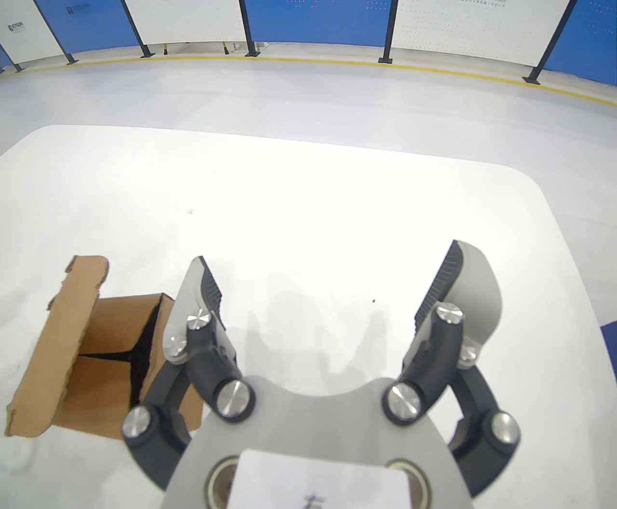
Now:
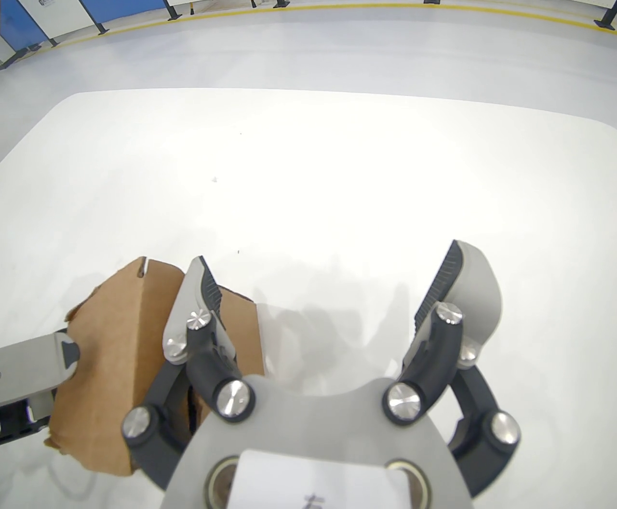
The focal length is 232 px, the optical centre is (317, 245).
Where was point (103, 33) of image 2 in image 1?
[72, 64]
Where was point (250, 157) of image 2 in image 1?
[225, 194]
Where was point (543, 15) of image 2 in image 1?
[477, 73]
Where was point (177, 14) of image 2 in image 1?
[150, 53]
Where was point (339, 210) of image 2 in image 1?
[302, 240]
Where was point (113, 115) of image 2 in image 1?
[91, 150]
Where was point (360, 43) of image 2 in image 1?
[323, 94]
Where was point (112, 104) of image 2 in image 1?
[89, 140]
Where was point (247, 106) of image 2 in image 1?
[222, 150]
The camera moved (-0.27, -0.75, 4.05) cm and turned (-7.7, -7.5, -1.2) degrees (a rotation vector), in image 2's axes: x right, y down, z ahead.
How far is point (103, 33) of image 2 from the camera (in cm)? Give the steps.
Match in image 1: (72, 64)
Lens distortion: too large to triangulate
Depth ≈ 286.4 cm
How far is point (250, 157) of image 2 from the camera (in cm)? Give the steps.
Match in image 1: (225, 194)
Lens distortion: small
Without the rotation = (225, 194) rotated by (7.7, 7.5, 1.2) degrees = (257, 161)
Shift in x = 257 - 250 = 7 px, too small to triangulate
Depth ≈ 28.1 cm
